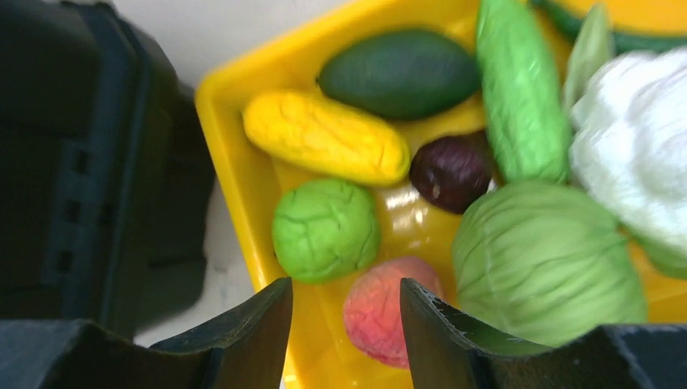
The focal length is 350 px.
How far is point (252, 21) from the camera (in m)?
0.291
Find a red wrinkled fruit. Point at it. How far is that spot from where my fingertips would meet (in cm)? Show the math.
Where the fingertips would meet: pixel (344, 285), depth ~ 14.6 cm
Red wrinkled fruit: pixel (373, 324), depth ~ 19.5 cm
Ahead = object depth - fingertip depth = 19.5 - 14.6 = 4.9 cm
Right of the fingertips ~ 1.5 cm
Down from the fingertips ~ 3.4 cm
Total distance = sqrt(ahead**2 + right**2 + down**2) = sqrt(4.9**2 + 1.5**2 + 3.4**2) = 6.1 cm
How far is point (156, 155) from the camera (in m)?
0.198
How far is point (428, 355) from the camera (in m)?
0.092
